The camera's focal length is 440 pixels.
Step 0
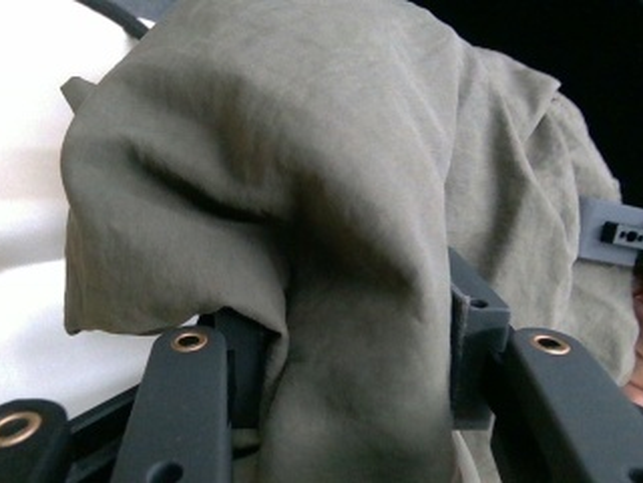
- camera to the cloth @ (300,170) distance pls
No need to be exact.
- 0.07 m.
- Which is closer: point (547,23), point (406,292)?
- Point (406,292).
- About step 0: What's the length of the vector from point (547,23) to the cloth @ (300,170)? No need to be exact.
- 1.24 m.
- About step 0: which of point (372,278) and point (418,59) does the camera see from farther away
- Point (418,59).
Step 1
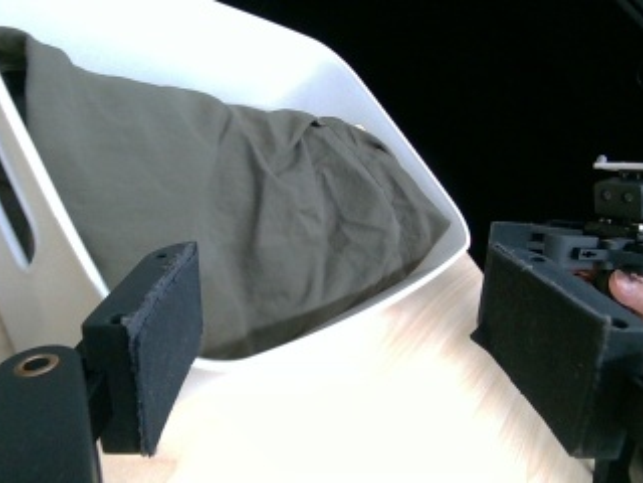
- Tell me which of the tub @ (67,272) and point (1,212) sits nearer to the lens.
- The tub @ (67,272).
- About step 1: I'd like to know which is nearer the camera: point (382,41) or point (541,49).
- Point (541,49).
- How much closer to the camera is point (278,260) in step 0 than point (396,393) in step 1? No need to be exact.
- 0.23 m.
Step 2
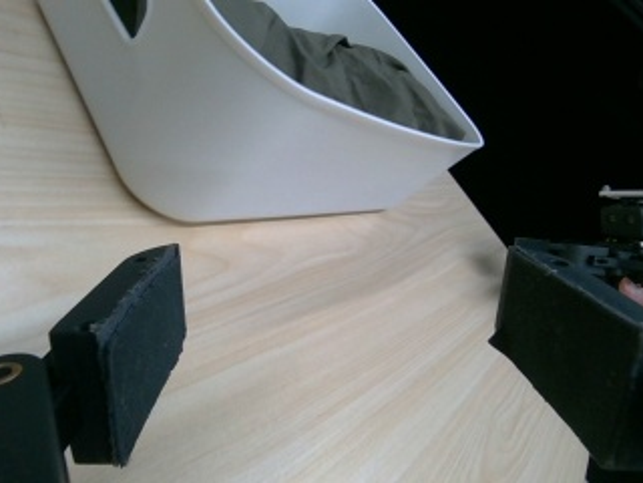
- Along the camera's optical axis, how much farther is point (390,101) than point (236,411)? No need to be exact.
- 0.16 m.
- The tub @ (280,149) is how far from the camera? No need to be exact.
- 0.18 m.
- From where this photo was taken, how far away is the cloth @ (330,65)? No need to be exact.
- 0.33 m.
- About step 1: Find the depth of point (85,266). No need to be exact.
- 0.11 m.
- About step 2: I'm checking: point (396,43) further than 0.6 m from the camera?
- Nope.
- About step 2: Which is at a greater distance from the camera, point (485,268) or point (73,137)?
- Point (485,268).
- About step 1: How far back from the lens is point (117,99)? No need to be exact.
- 0.19 m.
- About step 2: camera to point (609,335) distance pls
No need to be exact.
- 0.07 m.
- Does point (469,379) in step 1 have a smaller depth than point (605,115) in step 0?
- Yep.
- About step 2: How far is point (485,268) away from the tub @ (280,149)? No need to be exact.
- 0.35 m.
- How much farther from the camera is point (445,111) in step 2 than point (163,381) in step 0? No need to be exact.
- 0.30 m.
